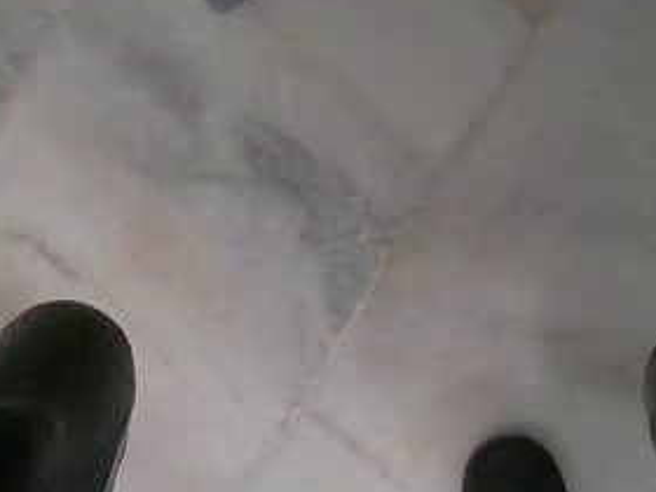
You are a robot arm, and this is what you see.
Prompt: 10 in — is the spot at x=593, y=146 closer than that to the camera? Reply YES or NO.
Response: NO

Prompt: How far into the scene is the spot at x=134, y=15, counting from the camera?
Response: 27.0 in

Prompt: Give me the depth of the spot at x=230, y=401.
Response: 25.6 in

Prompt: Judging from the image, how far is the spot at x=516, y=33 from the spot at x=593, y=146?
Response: 3.7 in

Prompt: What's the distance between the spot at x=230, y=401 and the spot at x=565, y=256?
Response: 9.7 in

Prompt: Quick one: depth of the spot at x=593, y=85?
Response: 25.8 in

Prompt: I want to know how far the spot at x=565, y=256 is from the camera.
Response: 25.4 in

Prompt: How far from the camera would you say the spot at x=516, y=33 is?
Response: 26.1 in

